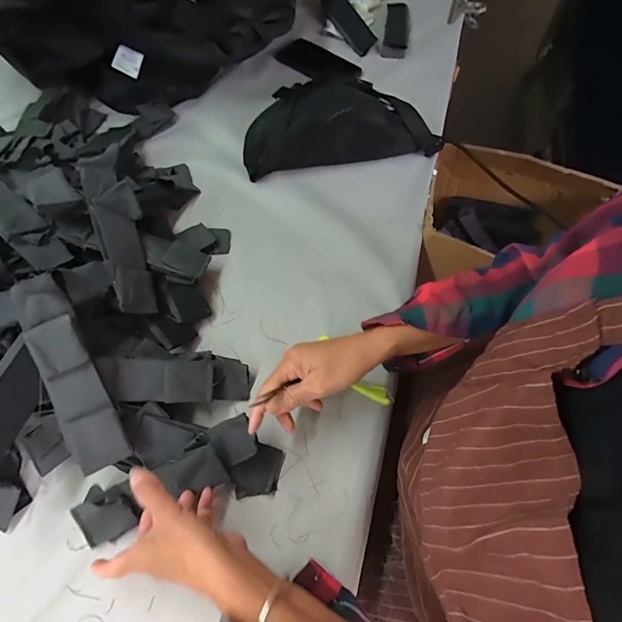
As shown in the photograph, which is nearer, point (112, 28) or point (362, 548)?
point (362, 548)

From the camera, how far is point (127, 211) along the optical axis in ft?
1.502

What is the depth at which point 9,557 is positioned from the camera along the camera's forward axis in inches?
14.65

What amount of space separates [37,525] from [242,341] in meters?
0.283

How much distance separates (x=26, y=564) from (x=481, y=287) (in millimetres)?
529

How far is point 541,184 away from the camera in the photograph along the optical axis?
0.914 m

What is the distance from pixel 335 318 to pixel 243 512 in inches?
9.63

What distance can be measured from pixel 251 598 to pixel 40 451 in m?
0.285

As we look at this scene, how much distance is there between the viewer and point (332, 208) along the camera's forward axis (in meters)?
0.549

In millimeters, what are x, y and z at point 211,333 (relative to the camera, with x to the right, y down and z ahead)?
(-128, 29, 478)

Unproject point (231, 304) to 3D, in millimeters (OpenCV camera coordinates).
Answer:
(-106, -9, 496)

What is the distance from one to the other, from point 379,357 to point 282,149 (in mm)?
370

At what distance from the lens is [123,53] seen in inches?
23.58

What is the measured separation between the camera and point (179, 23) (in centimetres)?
54.5

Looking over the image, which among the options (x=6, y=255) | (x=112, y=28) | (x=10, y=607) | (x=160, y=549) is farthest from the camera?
(x=112, y=28)

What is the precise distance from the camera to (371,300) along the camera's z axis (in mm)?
489

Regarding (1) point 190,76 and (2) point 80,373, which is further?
(1) point 190,76

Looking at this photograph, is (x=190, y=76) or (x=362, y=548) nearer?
(x=362, y=548)

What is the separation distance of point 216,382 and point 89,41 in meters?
0.593

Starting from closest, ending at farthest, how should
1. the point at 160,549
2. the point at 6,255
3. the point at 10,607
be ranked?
the point at 160,549
the point at 10,607
the point at 6,255

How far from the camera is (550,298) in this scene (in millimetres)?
244

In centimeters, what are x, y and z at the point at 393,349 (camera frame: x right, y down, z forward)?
(7.8, 3.7, 35.2)

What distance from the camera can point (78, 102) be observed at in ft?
2.170
